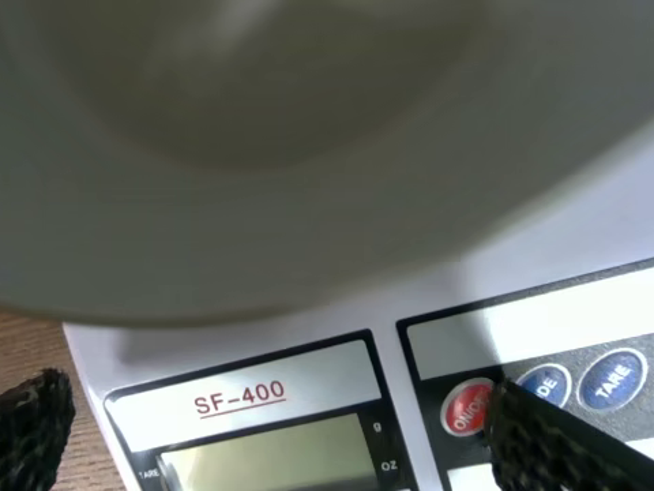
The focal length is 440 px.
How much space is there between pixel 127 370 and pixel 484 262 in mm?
86

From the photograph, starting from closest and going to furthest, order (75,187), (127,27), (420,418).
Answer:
(75,187), (127,27), (420,418)

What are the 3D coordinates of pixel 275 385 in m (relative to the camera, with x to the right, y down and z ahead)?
(-0.012, 0.033, 0.103)

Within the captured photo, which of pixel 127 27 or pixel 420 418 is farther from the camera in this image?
pixel 420 418

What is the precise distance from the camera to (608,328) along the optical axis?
0.313 feet

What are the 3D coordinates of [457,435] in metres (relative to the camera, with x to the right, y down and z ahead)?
(0.029, 0.043, 0.103)

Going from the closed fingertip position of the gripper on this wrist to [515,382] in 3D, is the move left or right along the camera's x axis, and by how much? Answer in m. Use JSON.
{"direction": "right", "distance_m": 0.051}

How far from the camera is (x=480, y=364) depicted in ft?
0.33

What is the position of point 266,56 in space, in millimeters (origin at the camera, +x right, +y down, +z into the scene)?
(-11, -33, 77)

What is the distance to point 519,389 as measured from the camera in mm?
93

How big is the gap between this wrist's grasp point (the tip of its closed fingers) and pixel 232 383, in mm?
15

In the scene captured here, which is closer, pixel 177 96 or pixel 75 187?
pixel 75 187

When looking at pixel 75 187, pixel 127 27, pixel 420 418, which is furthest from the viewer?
pixel 420 418

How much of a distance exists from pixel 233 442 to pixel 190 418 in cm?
1.2

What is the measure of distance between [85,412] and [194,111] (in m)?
0.11

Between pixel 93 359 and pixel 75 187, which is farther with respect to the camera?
pixel 93 359

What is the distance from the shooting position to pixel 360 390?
102mm

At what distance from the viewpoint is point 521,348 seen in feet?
0.32

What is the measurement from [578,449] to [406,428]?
0.04 metres

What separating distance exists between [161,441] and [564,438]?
88 mm

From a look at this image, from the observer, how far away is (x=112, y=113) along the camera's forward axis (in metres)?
0.08

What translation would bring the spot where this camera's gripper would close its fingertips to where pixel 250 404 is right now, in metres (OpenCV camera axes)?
(-0.009, 0.004, 0.010)

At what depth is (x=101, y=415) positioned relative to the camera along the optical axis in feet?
0.35

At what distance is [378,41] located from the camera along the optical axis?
0.246ft

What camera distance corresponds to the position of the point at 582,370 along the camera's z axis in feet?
0.32

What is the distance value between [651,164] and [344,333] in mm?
69
